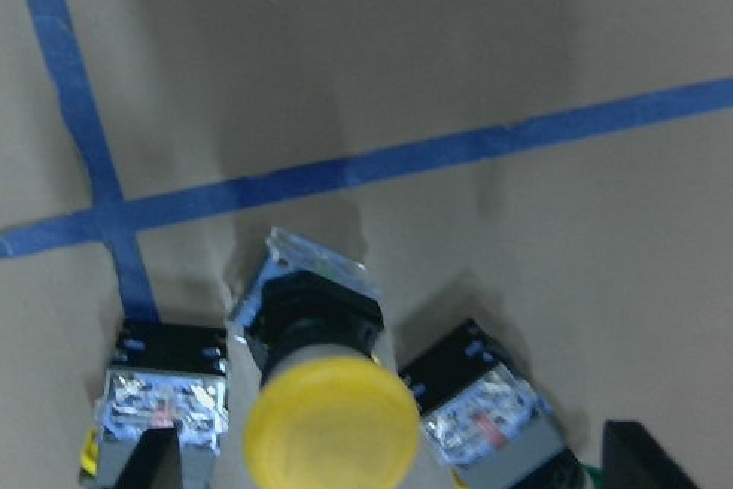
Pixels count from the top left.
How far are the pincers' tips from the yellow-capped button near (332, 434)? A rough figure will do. About 2 centimeters.
